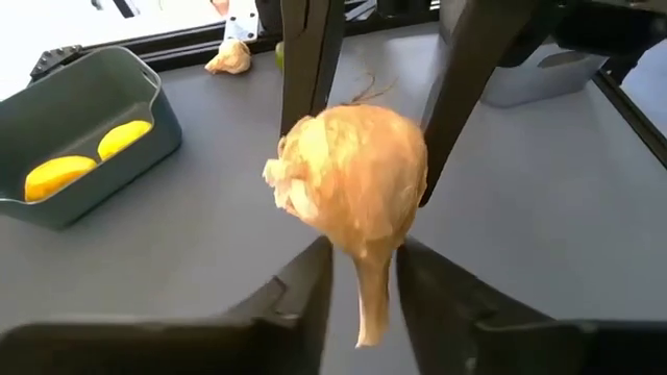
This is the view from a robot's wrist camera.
Right now, the bulb @ column 350, row 178 is 4 cm from the gripper tips.
